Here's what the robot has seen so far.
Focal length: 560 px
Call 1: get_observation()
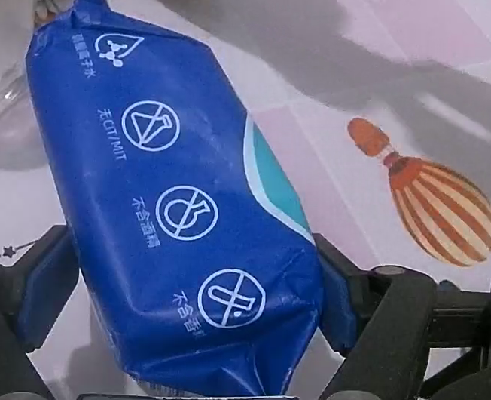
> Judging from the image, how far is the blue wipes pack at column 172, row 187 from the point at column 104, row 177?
15 millimeters
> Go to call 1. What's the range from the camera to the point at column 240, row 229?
118 millimeters
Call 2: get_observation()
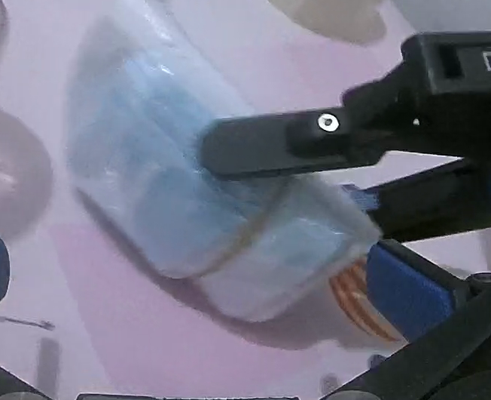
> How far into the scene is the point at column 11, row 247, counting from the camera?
210 millimeters
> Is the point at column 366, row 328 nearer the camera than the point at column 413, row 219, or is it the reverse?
the point at column 413, row 219
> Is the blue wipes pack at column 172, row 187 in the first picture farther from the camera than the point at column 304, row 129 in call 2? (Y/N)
N
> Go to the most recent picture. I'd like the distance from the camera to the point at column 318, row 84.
364 millimeters
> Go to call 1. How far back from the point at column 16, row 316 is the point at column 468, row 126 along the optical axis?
209 millimeters
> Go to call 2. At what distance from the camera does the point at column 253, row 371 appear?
225 millimeters
